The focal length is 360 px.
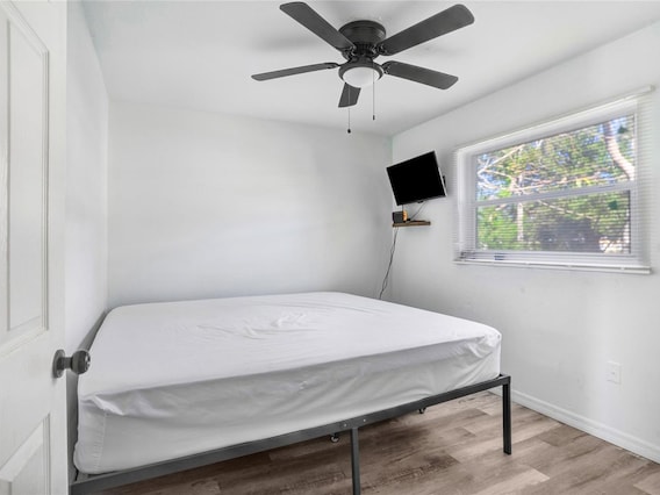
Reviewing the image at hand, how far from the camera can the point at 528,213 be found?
9.18ft

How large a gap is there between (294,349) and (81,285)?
1.22 meters

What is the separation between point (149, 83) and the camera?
9.04 feet

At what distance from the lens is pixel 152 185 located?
3187mm

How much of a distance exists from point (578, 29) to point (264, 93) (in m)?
2.19

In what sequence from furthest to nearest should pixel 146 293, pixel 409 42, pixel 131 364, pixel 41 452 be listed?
pixel 146 293
pixel 409 42
pixel 131 364
pixel 41 452

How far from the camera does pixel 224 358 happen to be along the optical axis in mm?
1531

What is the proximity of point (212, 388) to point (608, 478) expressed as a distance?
204 cm

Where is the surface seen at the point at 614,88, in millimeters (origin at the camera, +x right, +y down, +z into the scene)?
(1747, -975, 2204)

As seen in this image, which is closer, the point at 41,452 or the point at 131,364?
the point at 41,452

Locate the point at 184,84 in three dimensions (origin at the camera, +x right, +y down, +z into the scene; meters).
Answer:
(-1.15, -1.28, 2.78)

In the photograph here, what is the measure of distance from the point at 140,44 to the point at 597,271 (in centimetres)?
324

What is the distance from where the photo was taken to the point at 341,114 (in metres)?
3.50

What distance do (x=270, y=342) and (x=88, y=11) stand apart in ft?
6.69

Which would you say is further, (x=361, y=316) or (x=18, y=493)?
(x=361, y=316)

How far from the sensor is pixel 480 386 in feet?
6.52

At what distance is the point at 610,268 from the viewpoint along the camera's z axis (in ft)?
7.18

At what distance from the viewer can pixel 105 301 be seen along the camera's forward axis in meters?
2.93

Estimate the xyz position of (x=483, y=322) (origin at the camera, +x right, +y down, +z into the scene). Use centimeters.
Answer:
(131, 64, 303)

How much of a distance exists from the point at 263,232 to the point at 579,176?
268 cm

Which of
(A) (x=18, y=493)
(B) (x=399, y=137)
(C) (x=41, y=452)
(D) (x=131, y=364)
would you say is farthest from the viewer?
(B) (x=399, y=137)

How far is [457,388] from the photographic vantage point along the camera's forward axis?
75.4 inches

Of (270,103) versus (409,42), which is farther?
(270,103)
